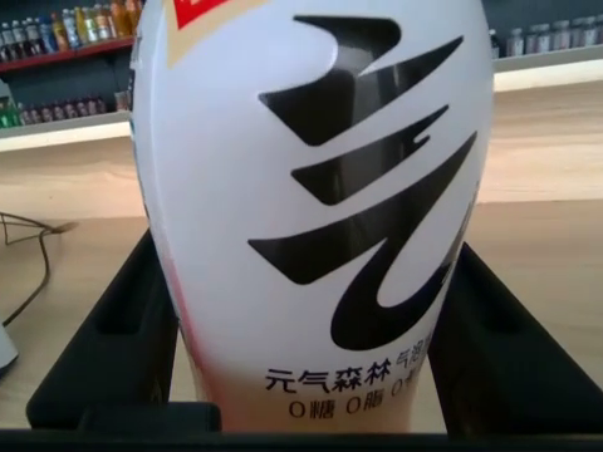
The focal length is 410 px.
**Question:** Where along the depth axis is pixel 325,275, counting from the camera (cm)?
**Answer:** 6.9 centimetres

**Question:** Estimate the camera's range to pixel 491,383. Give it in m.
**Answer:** 0.074 metres

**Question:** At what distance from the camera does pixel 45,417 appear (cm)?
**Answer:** 6.1 centimetres

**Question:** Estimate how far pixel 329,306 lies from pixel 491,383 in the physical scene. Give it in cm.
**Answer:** 3.1 centimetres

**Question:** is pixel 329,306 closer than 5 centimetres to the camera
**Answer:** no

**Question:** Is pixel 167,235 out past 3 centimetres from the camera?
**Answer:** yes

